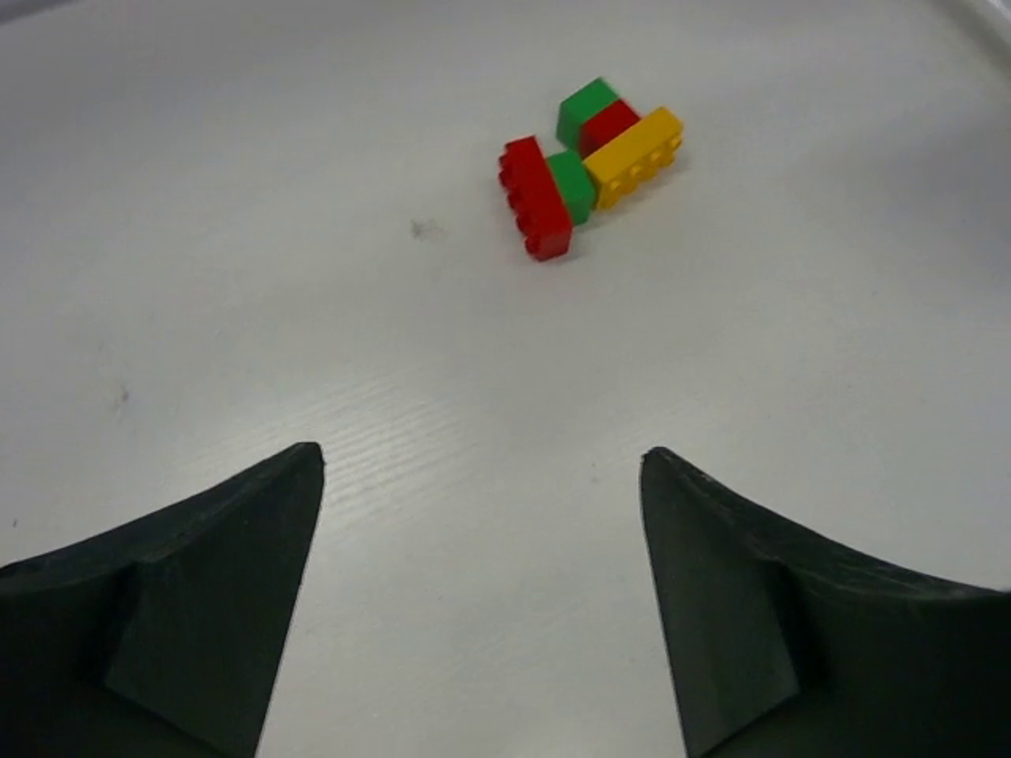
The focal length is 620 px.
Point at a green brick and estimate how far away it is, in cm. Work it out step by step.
Location: (580, 106)
Endpoints: (559, 138), (605, 82)
Span in pixels = √((605 - 559)² + (138 - 82)²) = 72 px
Physical span ≈ 4.1 cm
Depth = focal length × physical span / span in pixels = 620 × 4.1 / 72 = 35.3 cm
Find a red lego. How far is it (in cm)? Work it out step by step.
Location: (534, 201)
Endpoints: (512, 141), (557, 256)
Span in pixels = √((557 - 512)² + (256 - 141)²) = 123 px
Physical span ≈ 6.9 cm
Depth = focal length × physical span / span in pixels = 620 × 6.9 / 123 = 34.8 cm
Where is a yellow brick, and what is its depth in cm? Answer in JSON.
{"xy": [629, 158], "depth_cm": 34.9}
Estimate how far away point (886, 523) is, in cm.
32.7
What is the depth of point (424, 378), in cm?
34.4
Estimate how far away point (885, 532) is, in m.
0.325
